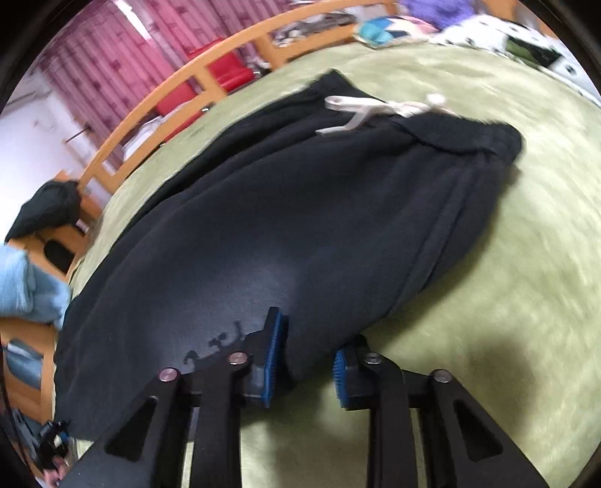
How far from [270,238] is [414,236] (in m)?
0.084

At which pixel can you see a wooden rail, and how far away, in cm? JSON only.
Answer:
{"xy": [158, 94], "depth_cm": 60.1}

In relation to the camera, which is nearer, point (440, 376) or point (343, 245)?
point (440, 376)

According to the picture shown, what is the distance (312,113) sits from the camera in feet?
0.812

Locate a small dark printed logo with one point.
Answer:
[216,342]

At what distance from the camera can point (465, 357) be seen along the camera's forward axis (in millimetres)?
83

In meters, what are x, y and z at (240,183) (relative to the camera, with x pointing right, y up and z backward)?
(-0.045, 0.051, -0.153)

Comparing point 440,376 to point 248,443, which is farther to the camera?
point 248,443

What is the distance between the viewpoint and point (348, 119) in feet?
0.648

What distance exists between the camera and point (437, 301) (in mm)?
106

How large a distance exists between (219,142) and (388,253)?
273 mm

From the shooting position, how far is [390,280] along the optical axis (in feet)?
0.349

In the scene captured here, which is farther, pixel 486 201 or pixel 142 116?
pixel 142 116

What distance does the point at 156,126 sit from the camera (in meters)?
1.401

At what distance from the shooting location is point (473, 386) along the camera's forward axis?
73 millimetres

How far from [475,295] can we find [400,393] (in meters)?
0.073

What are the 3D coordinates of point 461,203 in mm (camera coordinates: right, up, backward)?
(92, 31, -111)

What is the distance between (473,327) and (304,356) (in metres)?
0.086

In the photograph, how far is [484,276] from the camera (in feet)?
0.323
